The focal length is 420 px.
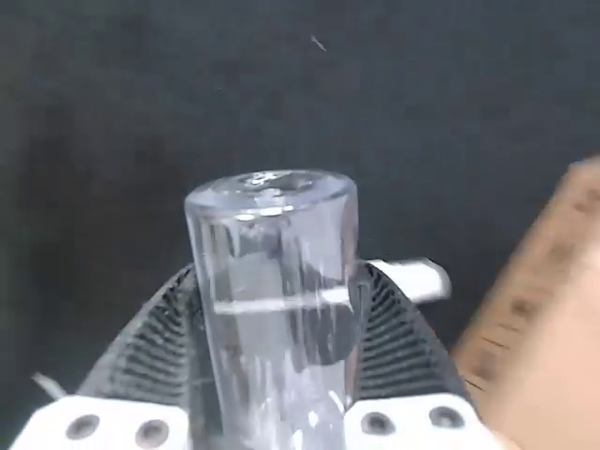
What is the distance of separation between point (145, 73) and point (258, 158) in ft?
0.243

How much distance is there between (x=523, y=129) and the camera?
225 mm

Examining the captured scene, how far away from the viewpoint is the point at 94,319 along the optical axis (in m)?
0.216

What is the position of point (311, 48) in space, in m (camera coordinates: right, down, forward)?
(0.009, -0.090, 0.226)

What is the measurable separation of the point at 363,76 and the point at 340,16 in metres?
0.034

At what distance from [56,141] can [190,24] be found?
9.2cm

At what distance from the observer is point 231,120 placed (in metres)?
0.224

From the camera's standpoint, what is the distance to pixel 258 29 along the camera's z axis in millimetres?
226

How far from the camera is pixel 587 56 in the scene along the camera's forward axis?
0.749ft

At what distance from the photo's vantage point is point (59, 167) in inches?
8.67

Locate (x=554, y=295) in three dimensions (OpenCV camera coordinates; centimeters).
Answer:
(10.3, 3.1, 17.0)

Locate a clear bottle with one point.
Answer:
[273,244]

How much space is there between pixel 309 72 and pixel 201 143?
0.225 ft

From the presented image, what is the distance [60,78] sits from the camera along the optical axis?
0.223 m

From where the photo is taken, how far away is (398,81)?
0.225 meters
